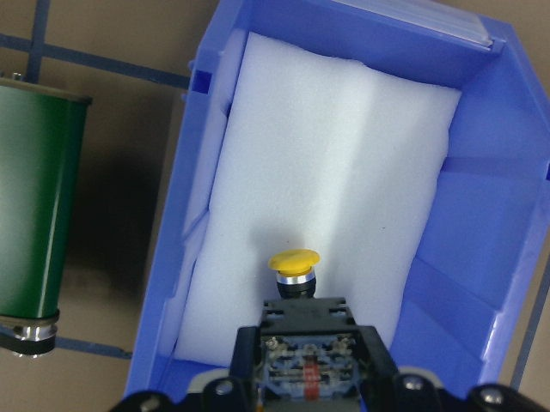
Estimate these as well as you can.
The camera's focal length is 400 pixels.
Q1. How far off is the spot at pixel (436, 100) from whoever took this picture?
A1. ~0.308m.

Q2. Checking: how far is the spot at pixel (12, 375) from my camera right now?
A2. ~0.350m.

Q3. I'd like the distance from the camera to the spot at pixel (386, 400).
A3. ~0.115m.

Q4. Estimate the extra distance from the camera to the spot at pixel (528, 310) compared with the spot at pixel (489, 293).
A4. ~0.138m.

Q5. Report the depth value at the spot at pixel (504, 271).
A5. ~0.226m.

Q6. I'd like to know the distance between the spot at pixel (386, 400) and the spot at pixel (436, 100).
A6. ~0.254m.

